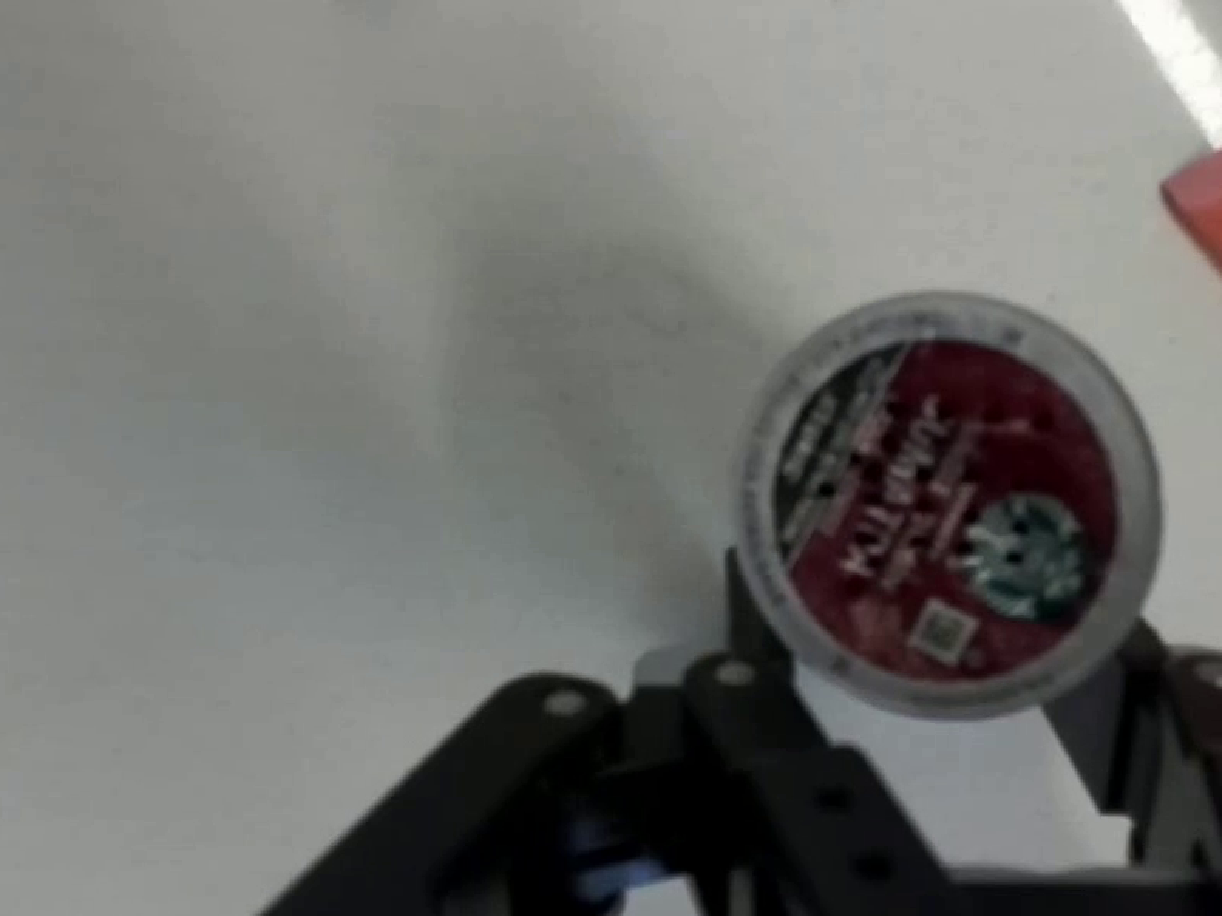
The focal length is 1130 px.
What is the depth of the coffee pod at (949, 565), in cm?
12.5
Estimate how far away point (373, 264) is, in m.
0.188
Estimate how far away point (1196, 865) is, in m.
0.110
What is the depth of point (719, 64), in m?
0.190
